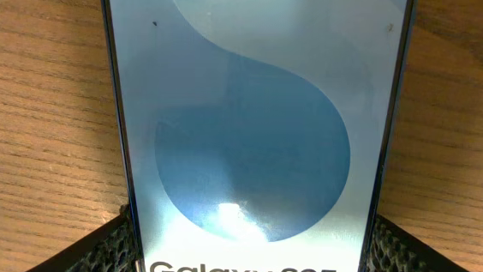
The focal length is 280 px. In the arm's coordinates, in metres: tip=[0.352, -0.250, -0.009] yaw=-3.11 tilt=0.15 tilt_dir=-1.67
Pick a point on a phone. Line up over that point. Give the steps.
Phone: at (256, 60)
Where the gripper would land: (249, 231)
Offset right in the picture ~ 0.001 m
Offset up in the picture ~ 0.057 m
Picture right, in the arm's axes = (cos(yaw), sin(yaw)) = (cos(-3.11), sin(-3.11)) = (-1.000, -0.032)
Picture up, in the arm's axes = (-sin(yaw), cos(yaw)) = (0.032, -1.000)
Move = offset right * picture right + offset up * picture up = 0.001 * (-1.000, -0.032) + 0.057 * (0.032, -1.000) = (0.001, -0.057) m
Goal = tip + move = (0.352, -0.250) + (0.001, -0.057) = (0.353, -0.307) m
Length of the move = sqrt(0.001**2 + (-0.057)**2) = 0.057 m
Lined up before the move (within 0.02 m)? 0.057 >= 0.02, so no
